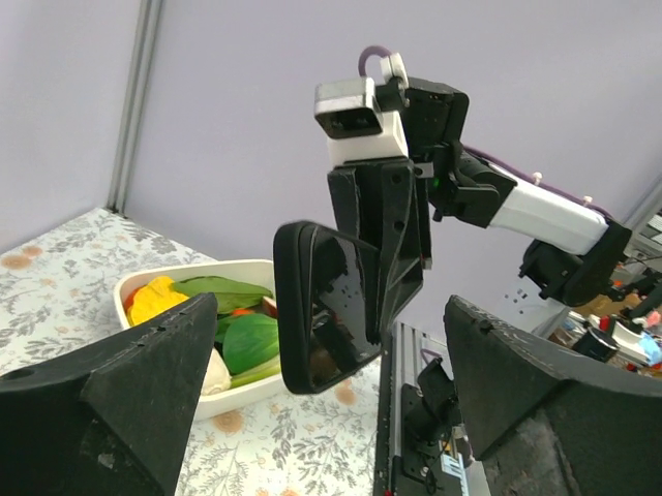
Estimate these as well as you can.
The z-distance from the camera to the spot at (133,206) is ninety-seven centimetres.
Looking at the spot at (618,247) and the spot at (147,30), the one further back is the spot at (147,30).
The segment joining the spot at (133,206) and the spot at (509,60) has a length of eighty-seven centimetres.
